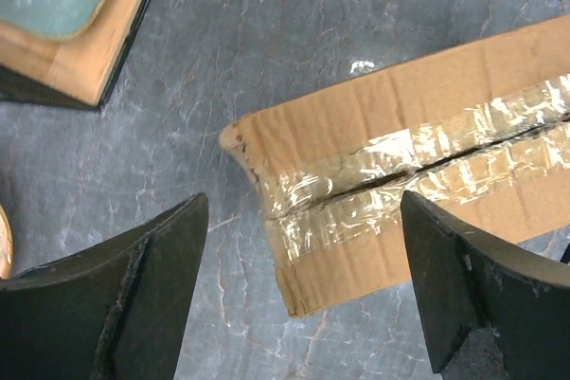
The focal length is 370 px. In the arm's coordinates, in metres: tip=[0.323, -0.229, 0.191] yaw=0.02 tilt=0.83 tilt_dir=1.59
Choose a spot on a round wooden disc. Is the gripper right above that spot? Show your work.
Round wooden disc: at (5, 228)
Going straight down, the gripper lands at: (305, 186)
Error right in the image ≈ -0.244 m
Error up in the image ≈ -0.047 m
Image right, in the arm's axes = (cos(yaw), sin(yaw)) = (cos(0.02), sin(0.02)) = (1.000, 0.020)
Image up, in the arm's axes = (-sin(yaw), cos(yaw)) = (-0.020, 1.000)
Move = error right * image right + error up * image up = -0.244 * (1.000, 0.020) + (-0.047) * (-0.020, 1.000) = (-0.243, -0.052) m
New position = tip + move = (0.323, -0.229) + (-0.243, -0.052) = (0.080, -0.281) m
Distance to move = sqrt((-0.243)^2 + (-0.052)^2) = 0.249 m
Lined up (within 0.02 m)? 0.249 >= 0.02, so no
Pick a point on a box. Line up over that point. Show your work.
Box: at (363, 135)
Going straight down, the gripper lands at: (305, 186)
Error right in the image ≈ 0.030 m
Error up in the image ≈ 0.025 m
Image right, in the arm's axes = (cos(yaw), sin(yaw)) = (cos(0.02), sin(0.02)) = (1.000, 0.020)
Image up, in the arm's axes = (-sin(yaw), cos(yaw)) = (-0.020, 1.000)
Move = error right * image right + error up * image up = 0.030 * (1.000, 0.020) + 0.025 * (-0.020, 1.000) = (0.029, 0.026) m
New position = tip + move = (0.323, -0.229) + (0.029, 0.026) = (0.352, -0.203) m
Distance to move = sqrt(0.029^2 + 0.026^2) = 0.039 m
Lined up to begin with (within 0.02 m)? 0.039 >= 0.02, so no
